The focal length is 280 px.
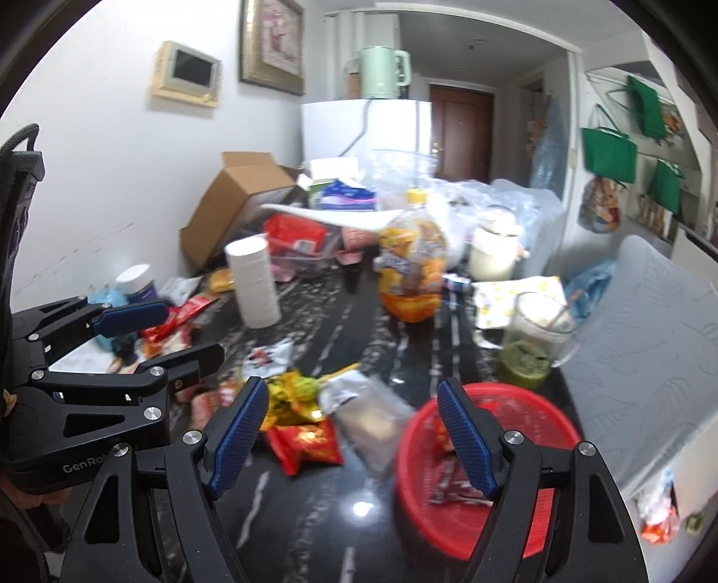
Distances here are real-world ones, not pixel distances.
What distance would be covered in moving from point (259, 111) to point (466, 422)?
1033 mm

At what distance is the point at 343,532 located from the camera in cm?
18.0

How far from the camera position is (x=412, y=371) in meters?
0.34

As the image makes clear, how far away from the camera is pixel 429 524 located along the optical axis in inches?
5.50

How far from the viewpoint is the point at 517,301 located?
0.28 meters

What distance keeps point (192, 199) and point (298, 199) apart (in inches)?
11.20

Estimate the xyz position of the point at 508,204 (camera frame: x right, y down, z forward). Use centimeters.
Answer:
(42.7, -28.1, 64.0)

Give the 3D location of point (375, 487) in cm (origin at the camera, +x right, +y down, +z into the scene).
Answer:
(2.1, 16.9, 21.8)

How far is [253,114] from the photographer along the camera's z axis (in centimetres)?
71.5

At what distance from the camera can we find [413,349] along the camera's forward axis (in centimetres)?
38.1

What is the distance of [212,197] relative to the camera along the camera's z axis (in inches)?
18.77

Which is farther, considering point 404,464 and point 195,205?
point 195,205

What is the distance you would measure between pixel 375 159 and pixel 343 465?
690 millimetres

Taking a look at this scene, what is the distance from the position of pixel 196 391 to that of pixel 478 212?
790 mm

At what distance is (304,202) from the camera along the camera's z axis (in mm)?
705

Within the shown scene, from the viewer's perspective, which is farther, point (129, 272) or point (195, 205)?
point (195, 205)

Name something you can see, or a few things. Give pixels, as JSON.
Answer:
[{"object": "glass mug", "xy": [533, 345]}]

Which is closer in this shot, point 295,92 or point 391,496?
point 391,496
